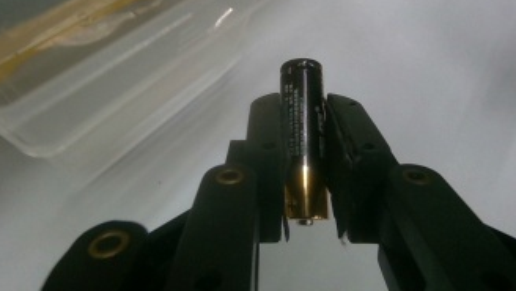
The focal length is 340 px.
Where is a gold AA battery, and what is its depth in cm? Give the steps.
Location: (301, 85)
Endpoints: (300, 58), (307, 223)
Apparent size = sqrt((307 - 300)**2 + (223 - 58)**2) = 165 px
Actual size ~ 4.7 cm
Distance = focal length * actual size / apparent size = 340 * 4.7 / 165 = 9.7 cm
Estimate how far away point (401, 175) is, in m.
0.070
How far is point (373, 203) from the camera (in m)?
0.074
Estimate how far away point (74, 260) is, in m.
0.053
